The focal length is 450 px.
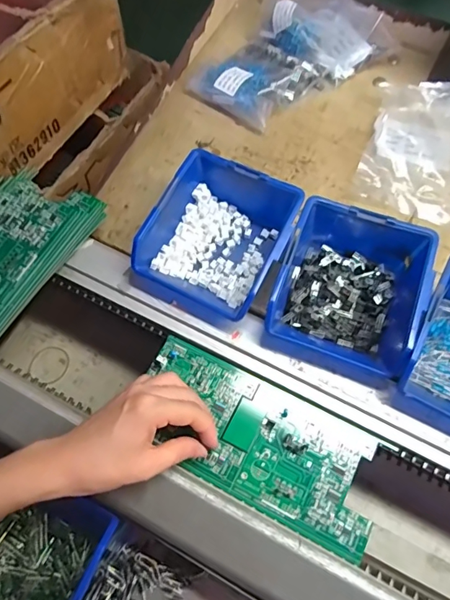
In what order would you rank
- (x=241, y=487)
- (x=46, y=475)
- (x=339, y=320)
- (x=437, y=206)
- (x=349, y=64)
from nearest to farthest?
(x=46, y=475)
(x=241, y=487)
(x=339, y=320)
(x=437, y=206)
(x=349, y=64)

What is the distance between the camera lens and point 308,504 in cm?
35.4

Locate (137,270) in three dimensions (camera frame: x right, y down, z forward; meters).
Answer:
(-0.078, -0.027, 0.403)

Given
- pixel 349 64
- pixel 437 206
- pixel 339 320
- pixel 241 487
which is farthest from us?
pixel 349 64

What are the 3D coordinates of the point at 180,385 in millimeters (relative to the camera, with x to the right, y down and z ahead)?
(-36, 68, 359)

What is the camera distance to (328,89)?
52.6 cm

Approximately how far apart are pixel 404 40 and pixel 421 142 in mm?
137

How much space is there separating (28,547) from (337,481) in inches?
10.32

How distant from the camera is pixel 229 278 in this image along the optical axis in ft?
1.423

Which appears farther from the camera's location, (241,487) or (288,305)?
(288,305)

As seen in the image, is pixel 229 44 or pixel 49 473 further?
pixel 229 44

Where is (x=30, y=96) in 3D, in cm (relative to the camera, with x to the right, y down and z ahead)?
(-20.9, -21.9, 48.2)

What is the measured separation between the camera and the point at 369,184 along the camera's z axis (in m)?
0.466

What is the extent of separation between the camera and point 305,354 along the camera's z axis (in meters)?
0.397

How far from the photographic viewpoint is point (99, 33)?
1.745ft

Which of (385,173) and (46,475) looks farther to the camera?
(385,173)

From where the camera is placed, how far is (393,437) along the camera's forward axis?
37.3 centimetres

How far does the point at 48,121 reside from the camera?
0.529 m

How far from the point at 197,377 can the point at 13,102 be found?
0.343 meters

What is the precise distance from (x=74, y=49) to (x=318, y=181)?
31.4 cm

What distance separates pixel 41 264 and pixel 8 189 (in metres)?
0.091

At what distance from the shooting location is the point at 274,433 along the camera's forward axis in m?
0.378

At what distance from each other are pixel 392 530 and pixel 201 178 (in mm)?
396
